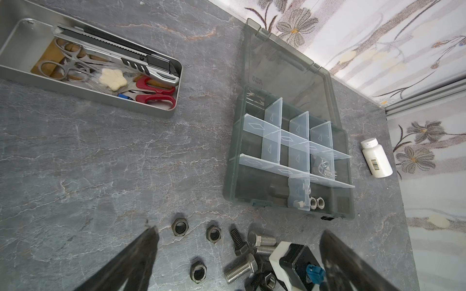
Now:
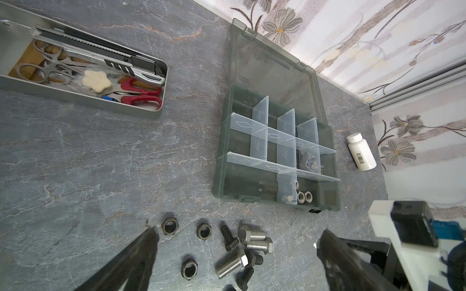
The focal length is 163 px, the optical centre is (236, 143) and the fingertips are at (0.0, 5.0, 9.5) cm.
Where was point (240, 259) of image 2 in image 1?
[249, 264]
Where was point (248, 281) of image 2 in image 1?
[256, 287]
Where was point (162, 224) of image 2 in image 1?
[172, 224]
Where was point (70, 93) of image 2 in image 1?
[87, 90]
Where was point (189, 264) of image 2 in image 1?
[198, 267]
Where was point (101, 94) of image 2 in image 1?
[117, 92]
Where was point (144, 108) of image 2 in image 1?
[157, 107]
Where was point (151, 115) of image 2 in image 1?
[164, 114]
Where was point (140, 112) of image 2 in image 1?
[154, 111]
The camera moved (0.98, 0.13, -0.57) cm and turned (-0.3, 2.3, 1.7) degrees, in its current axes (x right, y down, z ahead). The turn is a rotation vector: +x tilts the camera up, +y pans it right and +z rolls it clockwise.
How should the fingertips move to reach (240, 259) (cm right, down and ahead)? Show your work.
Same point in image 1: (249, 264)
Lens distortion: small
Without the rotation = (249, 264) rotated by (0.3, -2.3, -1.7) degrees = (246, 262)
Shift in x = 246 - 240 = 6 px, too small to triangulate
Estimated depth ≈ 26.0 cm
Right of the camera ≈ 0.5 cm
Down from the camera ≈ 17.3 cm
From the fingertips = (right, down, depth) - fingertips = (0.5, 17.3, 26.0) - (0.0, 5.0, 9.5) = (0.5, 12.3, 16.5) cm
Between the fingers? no
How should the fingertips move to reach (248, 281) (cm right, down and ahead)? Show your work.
Same point in image 1: (256, 287)
Lens distortion: small
Without the rotation = (256, 287) rotated by (0.3, -2.3, -1.7) degrees = (254, 284)
Shift in x = 254 - 248 = 6 px, too small to triangulate
Estimated depth ≈ 26.4 cm
Right of the camera ≈ 1.8 cm
Down from the camera ≈ 20.9 cm
From the fingertips = (right, down, depth) - fingertips = (1.8, 20.9, 26.4) - (0.0, 5.0, 9.5) = (1.8, 15.9, 16.9) cm
Between the fingers? no
